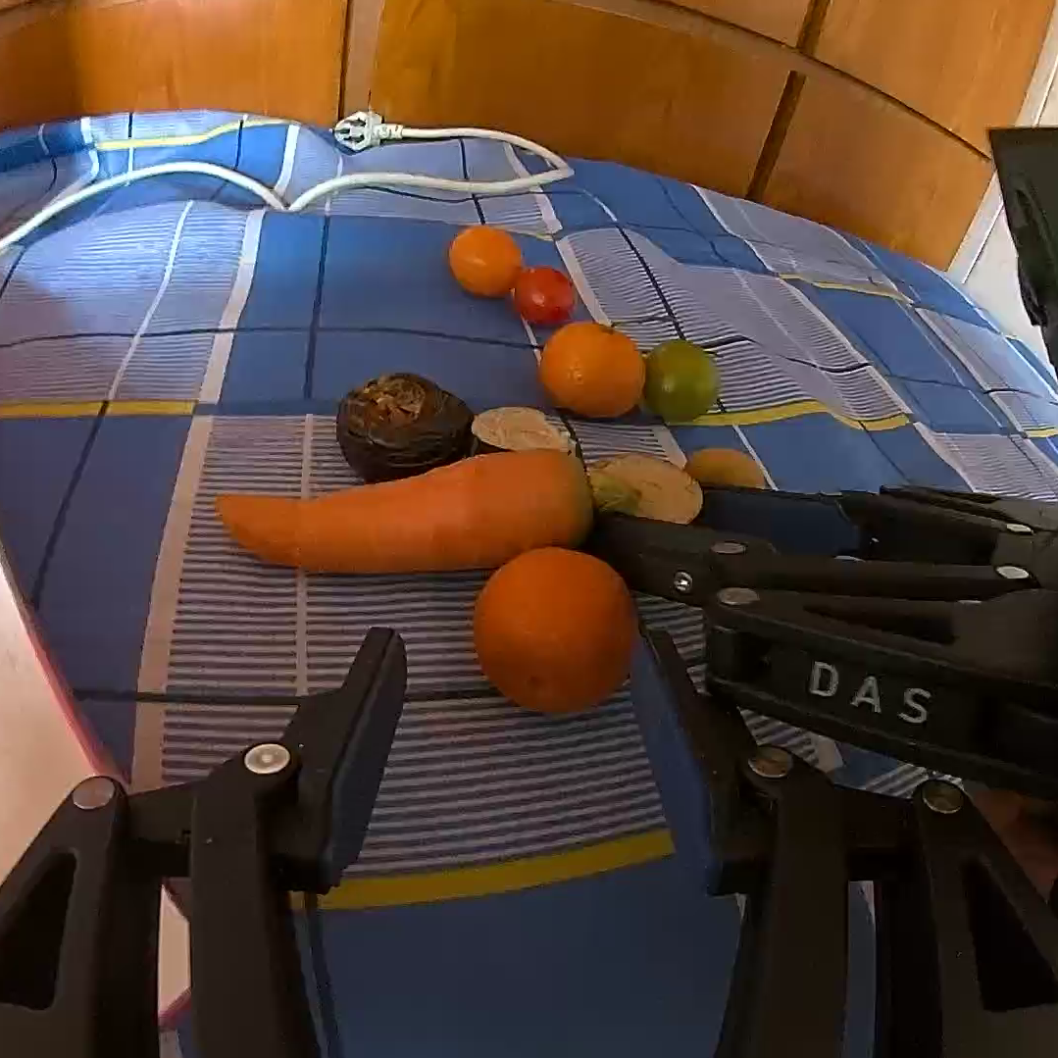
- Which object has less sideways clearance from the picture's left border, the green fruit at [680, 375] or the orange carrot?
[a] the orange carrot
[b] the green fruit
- a
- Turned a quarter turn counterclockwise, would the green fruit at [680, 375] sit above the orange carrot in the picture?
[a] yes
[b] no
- a
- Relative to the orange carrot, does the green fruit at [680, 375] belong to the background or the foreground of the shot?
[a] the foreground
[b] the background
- b
